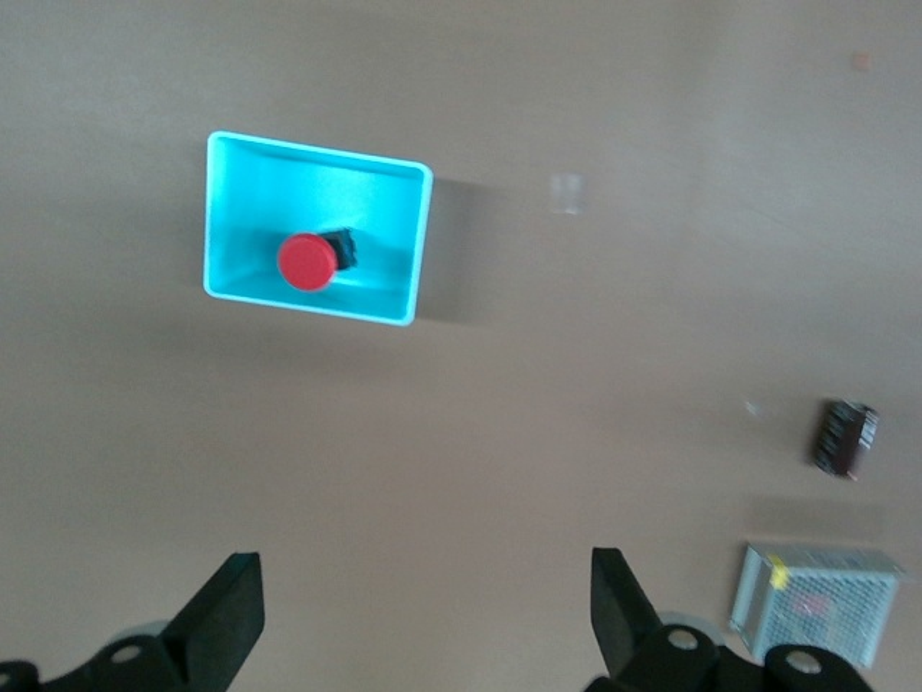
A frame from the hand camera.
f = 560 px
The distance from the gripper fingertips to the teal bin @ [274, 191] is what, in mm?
About 361 mm from the teal bin @ [274, 191].
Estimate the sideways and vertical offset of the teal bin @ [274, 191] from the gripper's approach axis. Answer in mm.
It's 141 mm left and 164 mm up.
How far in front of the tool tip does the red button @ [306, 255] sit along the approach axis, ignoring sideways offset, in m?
0.219 m forward.
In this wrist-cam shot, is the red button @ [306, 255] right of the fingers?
No.
